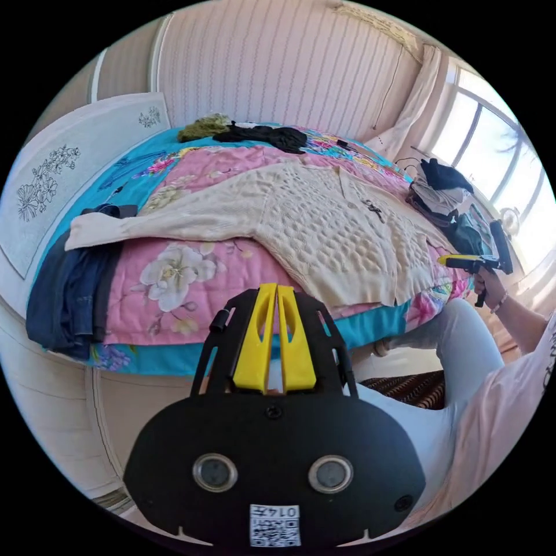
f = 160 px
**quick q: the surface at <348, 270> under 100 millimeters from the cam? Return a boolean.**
False

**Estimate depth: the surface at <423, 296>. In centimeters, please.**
32.3 centimeters.

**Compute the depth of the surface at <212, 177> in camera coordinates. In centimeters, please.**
40.2 centimeters.

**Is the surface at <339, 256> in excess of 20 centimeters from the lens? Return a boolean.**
True

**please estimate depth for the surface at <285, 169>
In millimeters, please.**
470 millimeters.

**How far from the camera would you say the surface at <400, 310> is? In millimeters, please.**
318 millimeters.

